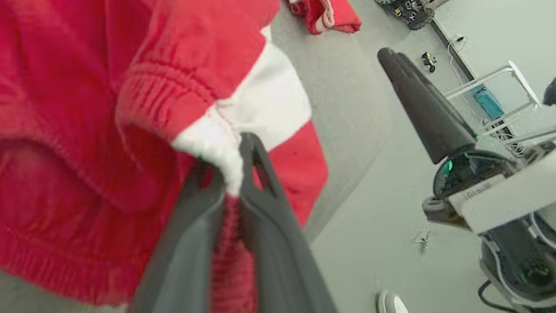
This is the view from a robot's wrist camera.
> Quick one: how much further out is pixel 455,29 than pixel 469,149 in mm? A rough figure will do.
3157 mm
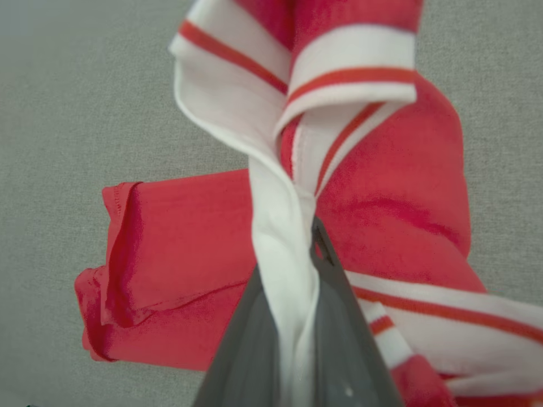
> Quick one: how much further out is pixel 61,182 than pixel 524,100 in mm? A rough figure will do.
115 mm
